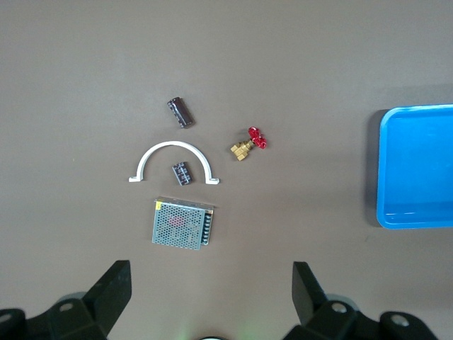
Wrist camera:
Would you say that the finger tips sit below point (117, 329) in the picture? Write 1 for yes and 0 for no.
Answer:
0.
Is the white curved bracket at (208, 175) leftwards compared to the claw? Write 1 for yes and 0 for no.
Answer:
1
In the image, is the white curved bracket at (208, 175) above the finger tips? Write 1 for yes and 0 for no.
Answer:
1.
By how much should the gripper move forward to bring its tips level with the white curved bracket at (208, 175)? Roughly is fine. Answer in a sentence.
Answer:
The forward distance from the fingertips along the approach axis to the white curved bracket at (208, 175) is 0.44 metres.
